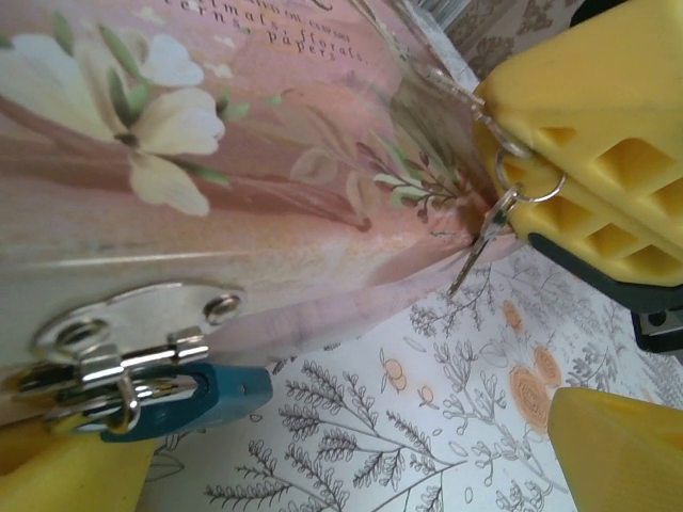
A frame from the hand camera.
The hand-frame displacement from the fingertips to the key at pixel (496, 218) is three centimetres to the right, four centimetres up and two centimetres forward.
